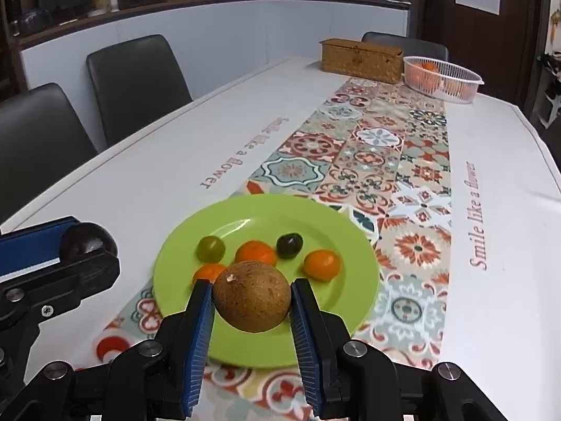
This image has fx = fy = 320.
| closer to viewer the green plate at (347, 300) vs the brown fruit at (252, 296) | the brown fruit |
